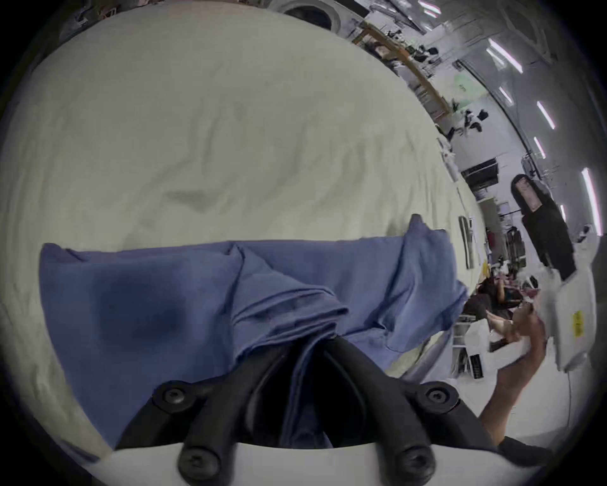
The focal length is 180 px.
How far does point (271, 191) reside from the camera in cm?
12.7

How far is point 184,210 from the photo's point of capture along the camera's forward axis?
0.095m

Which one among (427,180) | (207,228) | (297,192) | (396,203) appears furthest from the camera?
(427,180)

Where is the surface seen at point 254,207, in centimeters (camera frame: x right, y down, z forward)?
(-3.4, -2.5, 12.0)

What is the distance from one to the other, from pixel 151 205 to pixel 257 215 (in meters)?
0.072

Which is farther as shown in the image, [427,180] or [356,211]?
[427,180]

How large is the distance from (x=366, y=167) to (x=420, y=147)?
29.1cm

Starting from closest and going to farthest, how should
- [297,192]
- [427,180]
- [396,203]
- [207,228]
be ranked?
[207,228] → [297,192] → [396,203] → [427,180]

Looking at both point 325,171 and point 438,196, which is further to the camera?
point 438,196

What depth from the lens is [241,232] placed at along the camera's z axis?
113 millimetres

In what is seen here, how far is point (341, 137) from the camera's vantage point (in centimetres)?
18.0

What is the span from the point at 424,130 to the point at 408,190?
0.404m

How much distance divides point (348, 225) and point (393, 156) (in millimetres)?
172

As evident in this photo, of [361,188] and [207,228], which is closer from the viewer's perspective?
[207,228]

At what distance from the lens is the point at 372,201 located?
18.5cm

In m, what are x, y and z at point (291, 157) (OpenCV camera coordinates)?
(-0.010, -0.072, 0.140)

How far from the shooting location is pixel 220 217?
10.7 cm

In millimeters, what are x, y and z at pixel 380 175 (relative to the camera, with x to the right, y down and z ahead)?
(97, -86, 204)

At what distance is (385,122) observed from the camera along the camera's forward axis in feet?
0.858

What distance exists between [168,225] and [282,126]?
0.412ft

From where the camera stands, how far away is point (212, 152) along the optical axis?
4.20 inches

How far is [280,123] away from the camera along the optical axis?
0.463 feet

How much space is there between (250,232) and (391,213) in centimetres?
16.7
